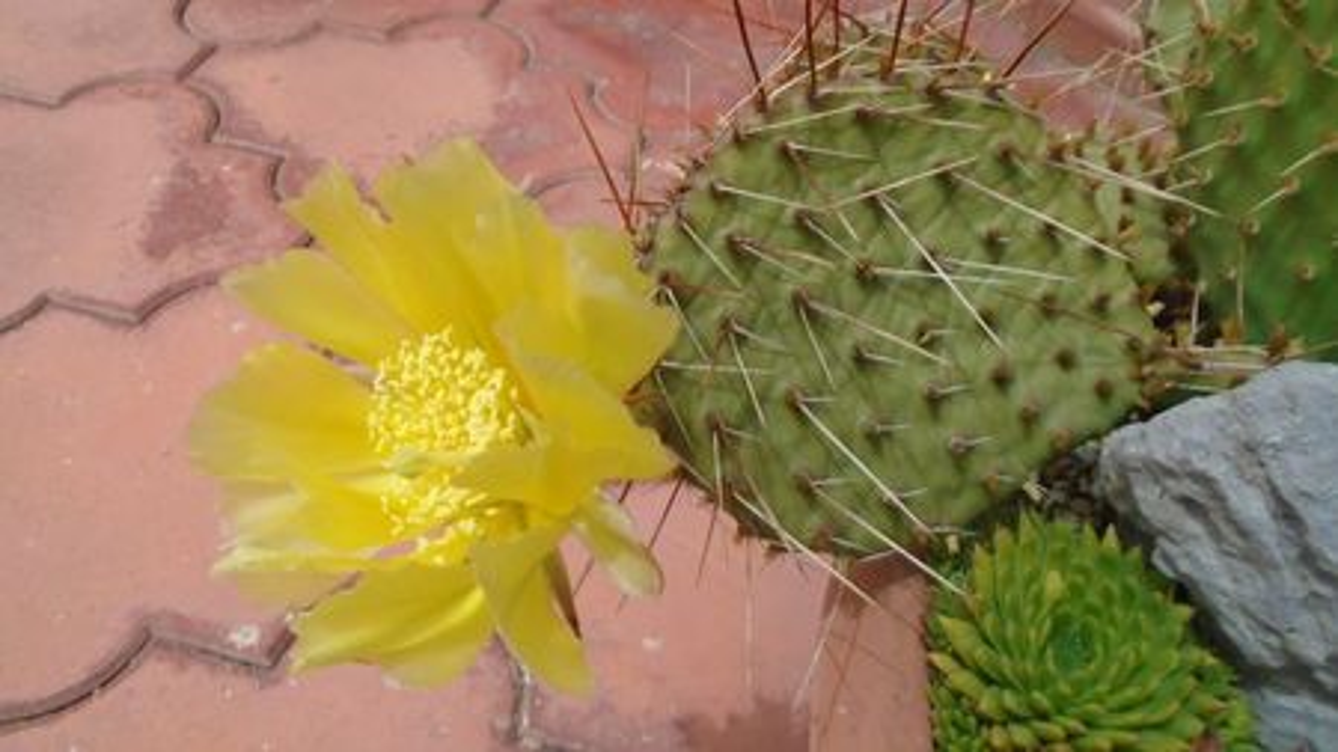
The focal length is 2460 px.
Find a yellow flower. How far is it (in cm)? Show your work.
Pixel: (435, 420)
Opposite edges: (399, 676), (471, 147)
Size in the image = √((471 − 399)² + (676 − 147)²) = 534 px
True size ≈ 7.9 cm
Depth = focal length × true size ÷ size in the image = 2460 × 7.9 ÷ 534 = 36.4 cm
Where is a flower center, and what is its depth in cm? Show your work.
Pixel: (438, 429)
Opposite edges: (426, 545), (447, 331)
Size in the image = √((447 − 426)² + (545 − 331)²) = 215 px
True size ≈ 3.3 cm
Depth = focal length × true size ÷ size in the image = 2460 × 3.3 ÷ 215 = 37.8 cm
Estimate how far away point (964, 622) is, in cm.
43.7
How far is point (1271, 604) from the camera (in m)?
0.414
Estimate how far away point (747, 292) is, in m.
0.403
